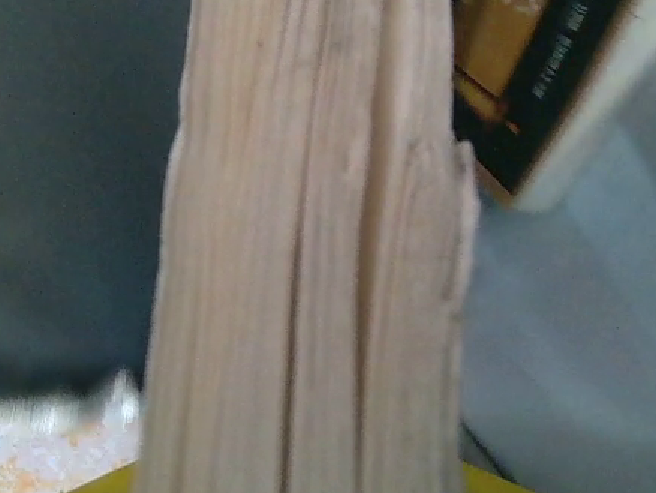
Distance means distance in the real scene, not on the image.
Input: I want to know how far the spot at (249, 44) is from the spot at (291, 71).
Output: 6 mm.
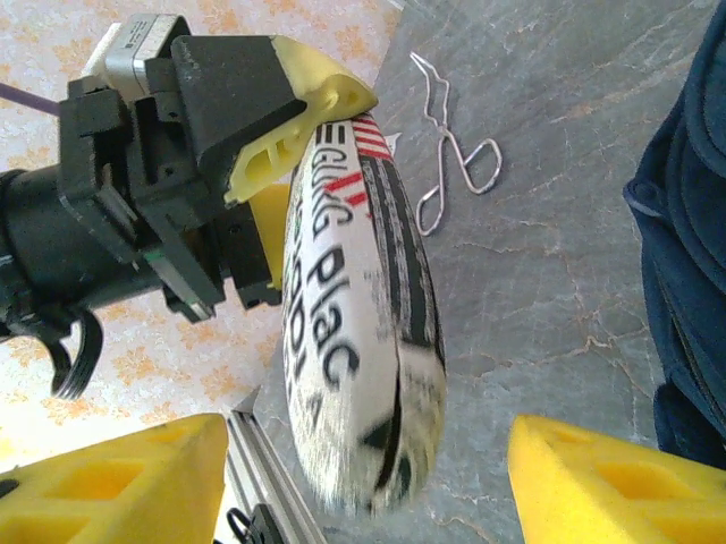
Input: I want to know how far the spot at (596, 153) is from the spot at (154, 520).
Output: 302 mm.
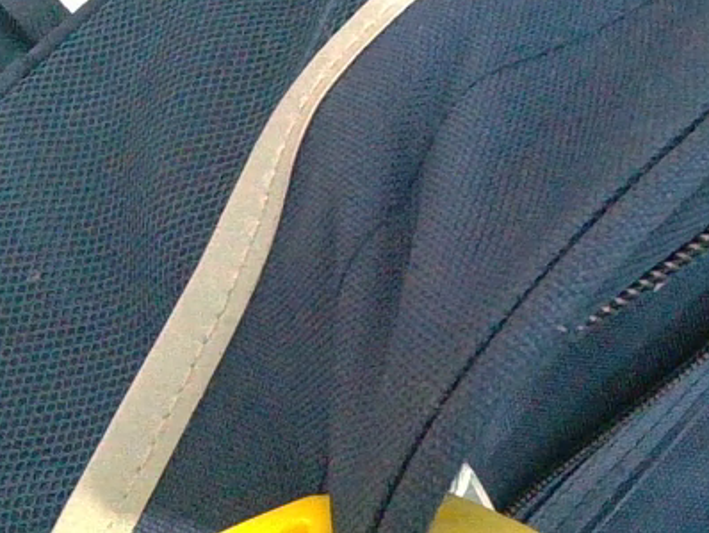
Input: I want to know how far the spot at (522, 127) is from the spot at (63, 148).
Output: 92 mm.
